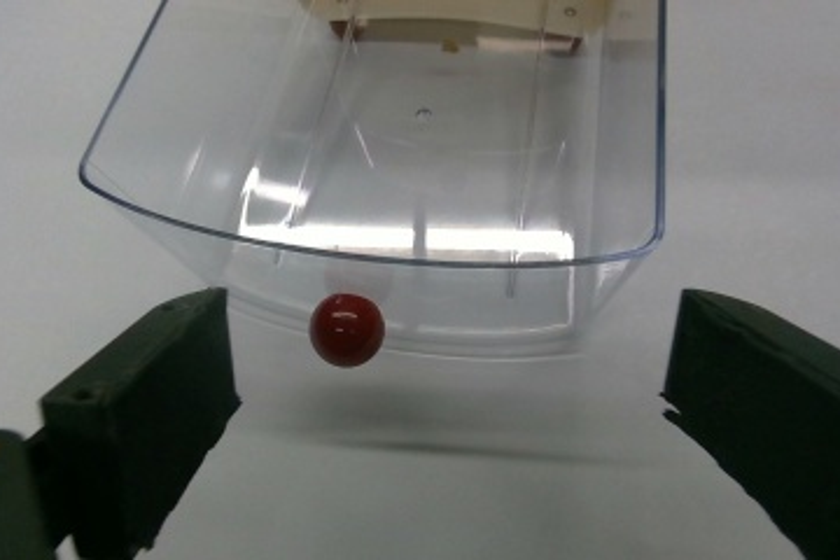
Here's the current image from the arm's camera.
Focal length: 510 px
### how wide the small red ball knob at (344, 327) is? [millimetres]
17 mm.

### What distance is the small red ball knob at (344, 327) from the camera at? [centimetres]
11.2 cm.

